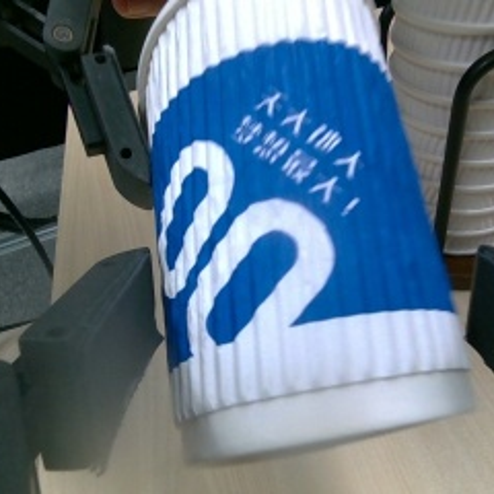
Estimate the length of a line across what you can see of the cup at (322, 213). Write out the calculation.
True span ~ 5.1 cm
Endpoints: (159, 235), (420, 200)
Apparent span = sqrt((420 - 159)**2 + (235 - 200)**2) = 263 px
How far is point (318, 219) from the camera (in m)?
0.07
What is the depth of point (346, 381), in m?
0.07
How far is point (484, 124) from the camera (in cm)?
18.7
